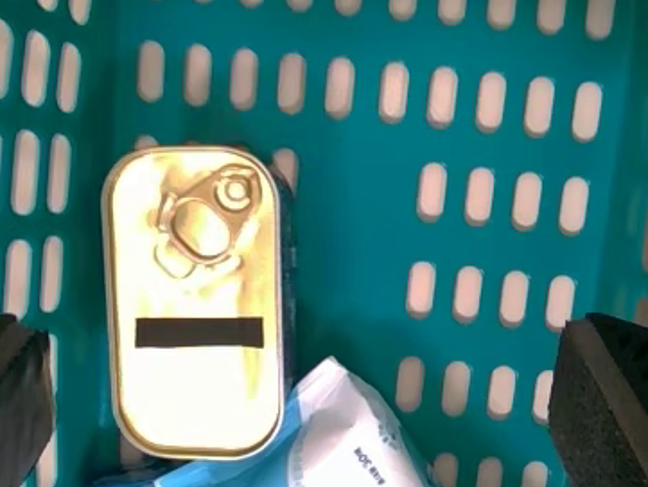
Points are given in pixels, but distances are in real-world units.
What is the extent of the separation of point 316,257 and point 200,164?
0.220 ft

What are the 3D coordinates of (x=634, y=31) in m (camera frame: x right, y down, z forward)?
(0.113, -0.077, 0.253)

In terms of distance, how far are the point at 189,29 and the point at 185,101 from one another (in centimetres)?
2.6

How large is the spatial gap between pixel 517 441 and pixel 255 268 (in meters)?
0.131

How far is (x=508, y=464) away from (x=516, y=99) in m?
0.143

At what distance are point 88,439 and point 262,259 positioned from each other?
0.114 meters

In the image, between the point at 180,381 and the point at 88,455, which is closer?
the point at 180,381

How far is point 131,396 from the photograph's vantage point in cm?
23.3

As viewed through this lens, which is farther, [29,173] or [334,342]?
[334,342]

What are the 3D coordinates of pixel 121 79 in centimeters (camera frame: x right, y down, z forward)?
(-7.6, -6.1, 26.9)

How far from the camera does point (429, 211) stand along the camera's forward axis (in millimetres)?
267

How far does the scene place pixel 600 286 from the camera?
262 millimetres

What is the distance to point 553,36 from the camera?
0.258m

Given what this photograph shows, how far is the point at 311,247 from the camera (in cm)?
27.1

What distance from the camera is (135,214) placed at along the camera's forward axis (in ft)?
0.742

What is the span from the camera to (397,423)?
0.826 feet

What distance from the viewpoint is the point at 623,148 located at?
0.842 feet

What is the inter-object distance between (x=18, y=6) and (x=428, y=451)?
21.2 centimetres

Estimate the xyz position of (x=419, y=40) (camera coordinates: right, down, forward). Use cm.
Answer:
(3.5, -7.5, 26.1)

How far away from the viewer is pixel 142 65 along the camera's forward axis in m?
0.269
